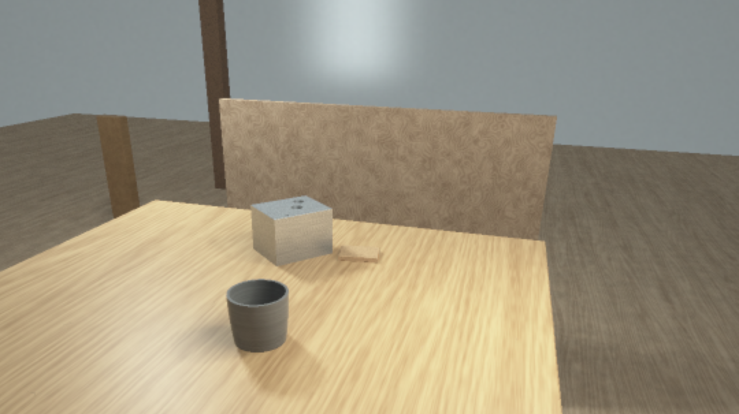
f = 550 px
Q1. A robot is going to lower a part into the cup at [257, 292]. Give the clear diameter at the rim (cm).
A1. 7

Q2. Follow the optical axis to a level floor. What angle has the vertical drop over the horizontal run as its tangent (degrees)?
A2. 18

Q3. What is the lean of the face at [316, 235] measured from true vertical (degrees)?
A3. 0

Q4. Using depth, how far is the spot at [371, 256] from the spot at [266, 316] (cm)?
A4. 31

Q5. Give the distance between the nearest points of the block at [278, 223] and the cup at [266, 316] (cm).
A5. 18

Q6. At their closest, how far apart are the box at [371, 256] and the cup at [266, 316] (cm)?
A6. 22

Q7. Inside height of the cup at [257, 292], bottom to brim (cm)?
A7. 5

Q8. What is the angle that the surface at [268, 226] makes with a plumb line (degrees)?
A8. 1

